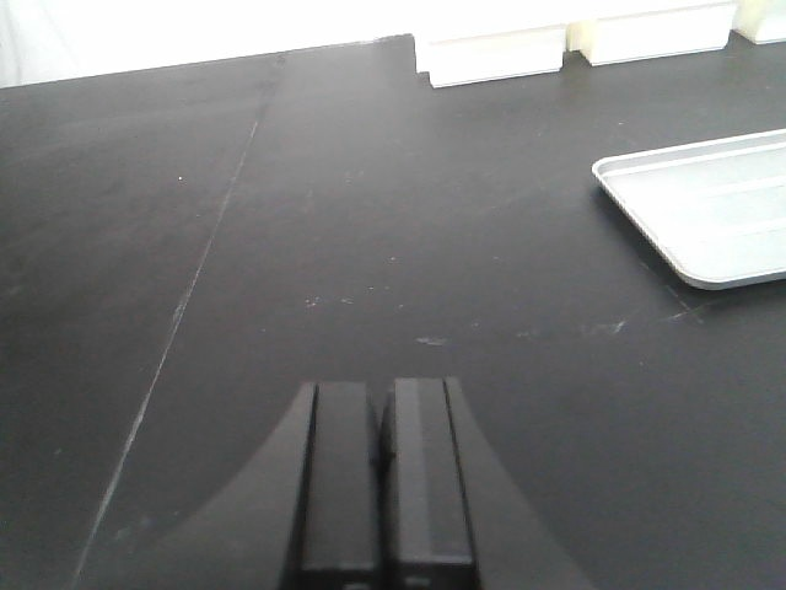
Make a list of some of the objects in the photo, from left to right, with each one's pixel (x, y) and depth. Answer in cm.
1. white plastic bin: [517, 53], 58.7 cm
2. white plastic bin: [684, 27], 57.2 cm
3. silver metal tray: [715, 210], 37.1 cm

